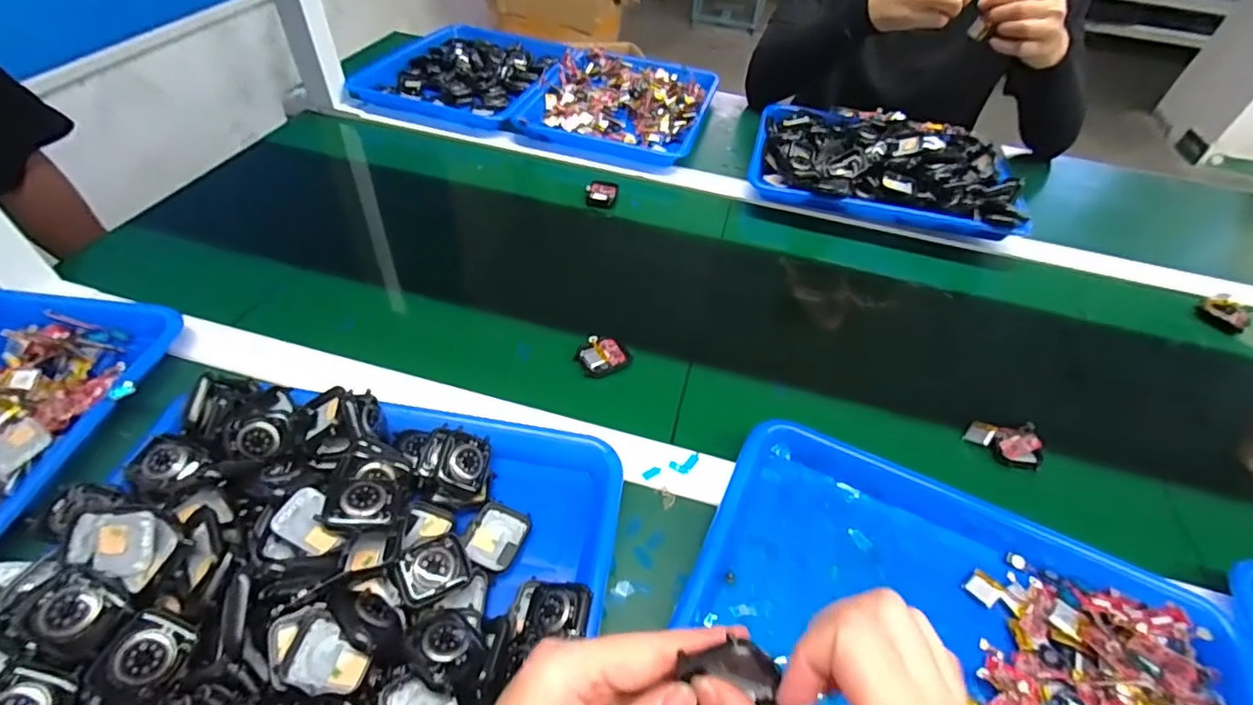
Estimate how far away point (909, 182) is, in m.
0.710
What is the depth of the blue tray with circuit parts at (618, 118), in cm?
86.5
